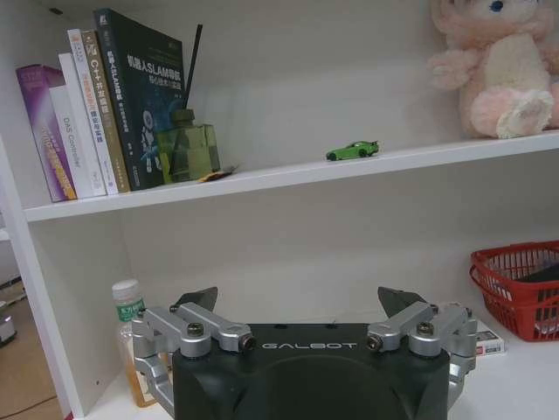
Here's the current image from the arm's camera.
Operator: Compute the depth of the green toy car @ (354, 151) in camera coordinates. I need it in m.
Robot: 0.524 m.
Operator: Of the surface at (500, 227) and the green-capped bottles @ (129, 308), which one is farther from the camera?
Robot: The surface at (500, 227).
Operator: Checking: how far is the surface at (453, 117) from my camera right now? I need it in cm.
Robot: 66.2 cm.
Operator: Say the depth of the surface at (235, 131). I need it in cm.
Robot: 68.7 cm.
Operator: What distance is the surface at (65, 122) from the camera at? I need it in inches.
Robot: 20.4 in.
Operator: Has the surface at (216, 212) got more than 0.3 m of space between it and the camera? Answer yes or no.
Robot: Yes.
